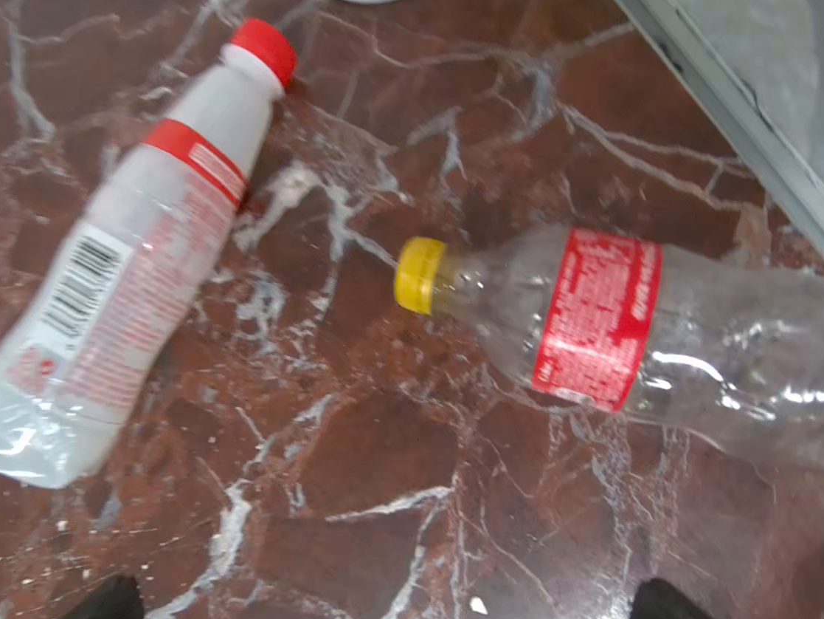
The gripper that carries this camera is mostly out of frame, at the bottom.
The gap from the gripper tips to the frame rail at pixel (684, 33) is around 27 cm.
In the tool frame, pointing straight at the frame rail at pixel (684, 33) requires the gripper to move up.
